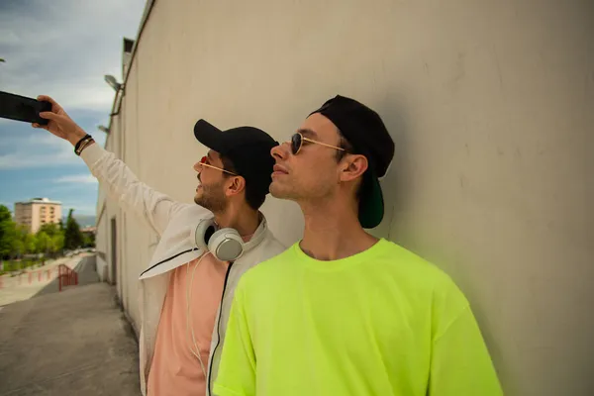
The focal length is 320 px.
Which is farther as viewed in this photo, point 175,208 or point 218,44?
point 218,44

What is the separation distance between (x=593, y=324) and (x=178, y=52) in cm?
471

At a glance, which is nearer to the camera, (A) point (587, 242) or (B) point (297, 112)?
(A) point (587, 242)

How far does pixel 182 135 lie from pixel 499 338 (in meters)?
3.81

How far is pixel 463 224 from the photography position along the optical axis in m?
1.06

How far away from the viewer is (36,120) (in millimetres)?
2037

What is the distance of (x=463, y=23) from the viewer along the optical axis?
1046 mm

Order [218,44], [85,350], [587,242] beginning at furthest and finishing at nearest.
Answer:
1. [85,350]
2. [218,44]
3. [587,242]

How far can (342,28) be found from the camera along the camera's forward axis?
1.57 meters

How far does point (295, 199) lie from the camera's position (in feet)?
3.91

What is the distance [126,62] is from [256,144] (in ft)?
35.4

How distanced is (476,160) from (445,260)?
1.17ft

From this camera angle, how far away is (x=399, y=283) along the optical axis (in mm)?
956

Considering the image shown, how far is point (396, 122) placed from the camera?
1321 mm

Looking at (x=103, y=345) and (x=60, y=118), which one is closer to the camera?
(x=60, y=118)

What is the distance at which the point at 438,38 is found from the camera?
113 cm

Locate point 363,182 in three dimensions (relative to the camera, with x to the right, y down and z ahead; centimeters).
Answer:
(25, -6, 122)

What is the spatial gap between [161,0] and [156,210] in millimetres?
4560

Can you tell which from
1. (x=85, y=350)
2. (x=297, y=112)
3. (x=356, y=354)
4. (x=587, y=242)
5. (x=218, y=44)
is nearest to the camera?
(x=587, y=242)

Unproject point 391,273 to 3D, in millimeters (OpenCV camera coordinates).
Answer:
(289, 231, 980)

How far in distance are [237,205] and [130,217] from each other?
7.24 metres

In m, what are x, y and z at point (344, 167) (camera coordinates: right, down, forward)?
(0.17, -0.11, 1.15)

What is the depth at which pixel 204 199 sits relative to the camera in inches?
69.6
